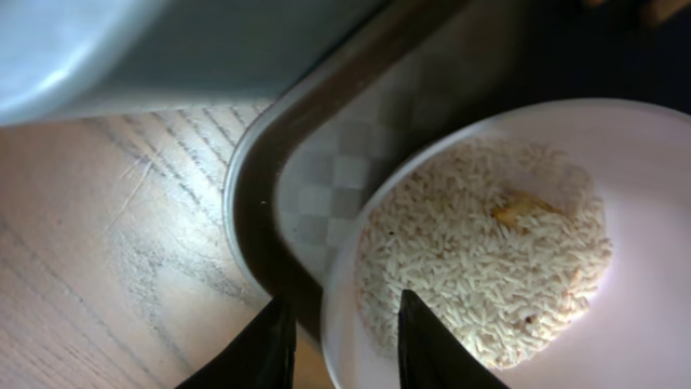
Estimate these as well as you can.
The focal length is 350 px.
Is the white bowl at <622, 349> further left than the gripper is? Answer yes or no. No.
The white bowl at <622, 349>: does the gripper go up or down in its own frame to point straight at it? Down.
